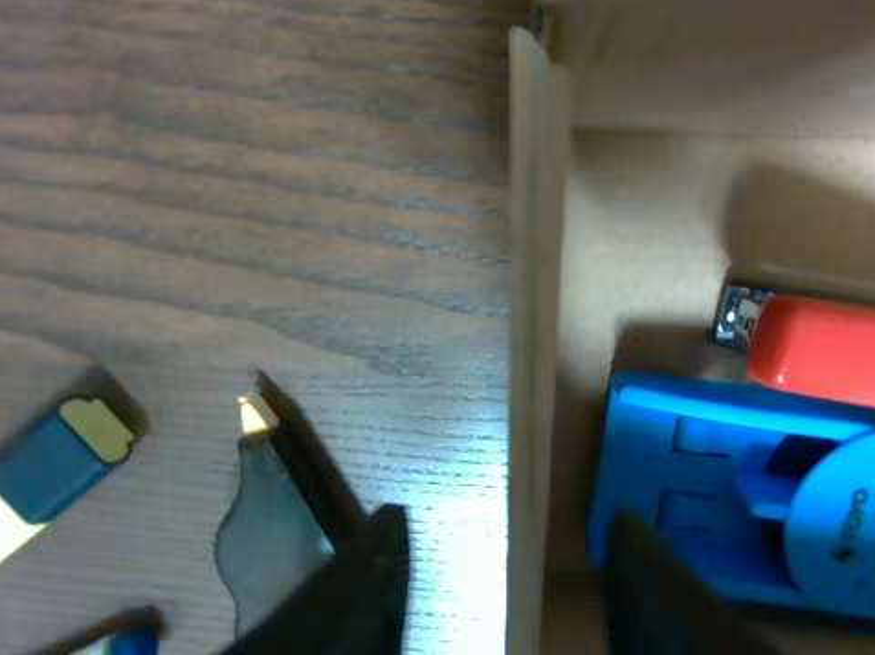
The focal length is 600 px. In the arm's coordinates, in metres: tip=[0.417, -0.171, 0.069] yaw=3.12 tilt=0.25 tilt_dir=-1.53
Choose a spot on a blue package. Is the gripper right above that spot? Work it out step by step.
Blue package: at (846, 509)
Going straight down, the gripper lands at: (502, 388)
Gap right in the image ≈ 0.083 m
Gap up in the image ≈ -0.019 m
Image right, in the arm's axes = (cos(yaw), sin(yaw)) = (cos(3.12), sin(3.12)) = (-1.000, 0.022)
Image up, in the arm's axes = (-sin(yaw), cos(yaw)) = (-0.022, -1.000)
Move = gap right × image right + gap up × image up = 0.083 × (-1.000, 0.022) + (-0.019) × (-0.022, -1.000) = (-0.083, 0.021) m
Target = tip + move = (0.417, -0.171) + (-0.083, 0.021) = (0.334, -0.150) m
Length of the move = √((-0.083)² + 0.021²) = 0.086 m
Lined up (within 0.02 m)? 0.086 ≥ 0.02, so no
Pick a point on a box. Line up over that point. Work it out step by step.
Box: at (809, 142)
Going straight down, the gripper lands at: (502, 388)
Gap right in the image ≈ 0.078 m
Gap up in the image ≈ 0.069 m
Image right, in the arm's axes = (cos(yaw), sin(yaw)) = (cos(3.12), sin(3.12)) = (-1.000, 0.022)
Image up, in the arm's axes = (-sin(yaw), cos(yaw)) = (-0.022, -1.000)
Move = gap right × image right + gap up × image up = 0.078 × (-1.000, 0.022) + 0.069 × (-0.022, -1.000) = (-0.080, -0.067) m
Target = tip + move = (0.417, -0.171) + (-0.080, -0.067) = (0.337, -0.238) m
Length of the move = √((-0.080)² + (-0.067)²) = 0.104 m
Lined up to begin with (within 0.02 m)? 0.104 ≥ 0.02, so no
